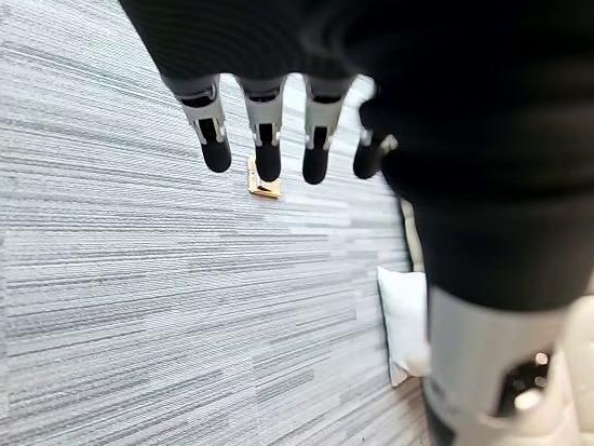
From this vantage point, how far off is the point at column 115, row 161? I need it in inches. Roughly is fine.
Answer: 26 in
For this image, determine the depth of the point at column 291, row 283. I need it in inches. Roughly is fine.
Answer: 36 in
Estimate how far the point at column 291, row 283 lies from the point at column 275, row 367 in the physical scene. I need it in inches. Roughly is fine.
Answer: 8 in
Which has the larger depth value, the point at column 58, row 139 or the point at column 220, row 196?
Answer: the point at column 220, row 196
